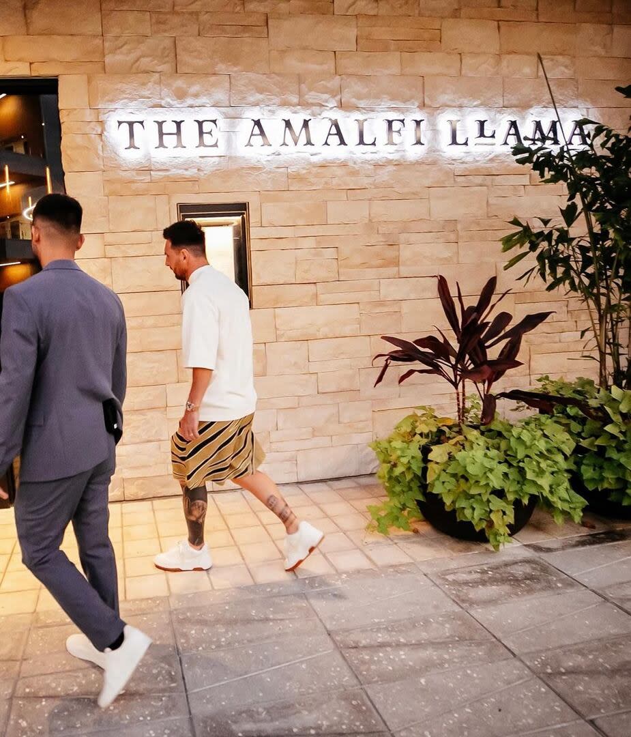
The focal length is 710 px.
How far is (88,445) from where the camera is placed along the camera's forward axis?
7.31ft

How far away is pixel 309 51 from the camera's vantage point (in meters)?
4.30

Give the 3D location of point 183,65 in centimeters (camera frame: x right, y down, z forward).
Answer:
(-77, -177, 414)

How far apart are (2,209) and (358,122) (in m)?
2.19

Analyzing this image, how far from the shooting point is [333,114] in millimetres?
4391

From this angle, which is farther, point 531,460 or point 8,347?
point 531,460

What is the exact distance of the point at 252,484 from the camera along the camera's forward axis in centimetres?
324

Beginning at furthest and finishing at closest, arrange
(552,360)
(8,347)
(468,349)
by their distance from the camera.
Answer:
1. (552,360)
2. (468,349)
3. (8,347)

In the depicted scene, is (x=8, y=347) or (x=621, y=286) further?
(x=621, y=286)

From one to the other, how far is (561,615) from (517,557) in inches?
22.7

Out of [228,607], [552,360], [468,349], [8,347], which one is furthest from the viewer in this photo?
[552,360]

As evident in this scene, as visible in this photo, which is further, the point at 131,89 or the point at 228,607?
the point at 131,89

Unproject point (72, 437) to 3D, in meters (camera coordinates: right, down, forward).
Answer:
(-0.75, 0.21, 2.20)

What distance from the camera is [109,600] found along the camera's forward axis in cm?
243

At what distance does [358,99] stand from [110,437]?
2947 millimetres

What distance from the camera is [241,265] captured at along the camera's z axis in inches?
171

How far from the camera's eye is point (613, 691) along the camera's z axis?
7.36 feet

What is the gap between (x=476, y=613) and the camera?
2.78m

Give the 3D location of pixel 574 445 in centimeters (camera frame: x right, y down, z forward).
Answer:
(127, 38, 349)

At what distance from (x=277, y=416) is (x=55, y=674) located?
228cm

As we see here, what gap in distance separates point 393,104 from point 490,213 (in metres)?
0.96

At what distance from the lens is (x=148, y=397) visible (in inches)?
169

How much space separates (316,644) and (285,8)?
140 inches
